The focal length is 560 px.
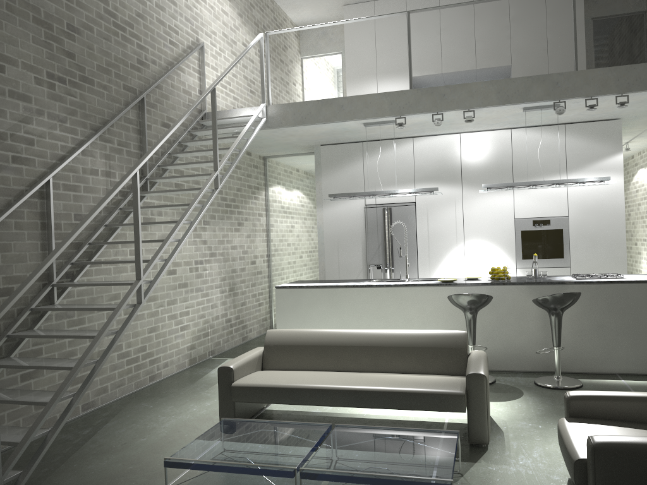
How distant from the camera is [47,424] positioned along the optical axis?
4.72 meters

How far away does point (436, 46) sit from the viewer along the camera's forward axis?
403 inches

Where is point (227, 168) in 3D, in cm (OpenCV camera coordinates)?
(-141, -109, 821)

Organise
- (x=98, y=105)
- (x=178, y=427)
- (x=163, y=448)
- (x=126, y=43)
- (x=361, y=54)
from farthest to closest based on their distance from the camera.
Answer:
(x=361, y=54) → (x=126, y=43) → (x=98, y=105) → (x=178, y=427) → (x=163, y=448)

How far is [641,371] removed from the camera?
5752 mm

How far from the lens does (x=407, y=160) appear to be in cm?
828

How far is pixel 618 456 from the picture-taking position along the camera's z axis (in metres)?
2.52

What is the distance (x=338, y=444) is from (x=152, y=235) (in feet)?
12.3

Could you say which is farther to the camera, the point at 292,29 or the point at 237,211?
the point at 237,211

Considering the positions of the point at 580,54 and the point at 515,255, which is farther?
the point at 580,54

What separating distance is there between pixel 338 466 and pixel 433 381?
139cm

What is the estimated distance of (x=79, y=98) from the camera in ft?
17.2

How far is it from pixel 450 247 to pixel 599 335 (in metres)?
2.65

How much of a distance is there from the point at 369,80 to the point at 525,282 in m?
5.87

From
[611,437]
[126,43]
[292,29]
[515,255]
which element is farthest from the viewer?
[515,255]

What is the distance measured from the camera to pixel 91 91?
5408mm

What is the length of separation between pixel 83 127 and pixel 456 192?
16.6ft

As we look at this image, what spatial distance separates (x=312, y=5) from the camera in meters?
10.7

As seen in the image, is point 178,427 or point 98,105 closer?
point 178,427

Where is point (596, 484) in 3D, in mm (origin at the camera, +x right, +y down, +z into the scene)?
(1246, 1107, 2560)

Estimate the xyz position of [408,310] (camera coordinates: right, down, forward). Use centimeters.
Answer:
(97, 78, 641)

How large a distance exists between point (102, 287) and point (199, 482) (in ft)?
8.42

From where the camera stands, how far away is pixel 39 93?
15.6 ft
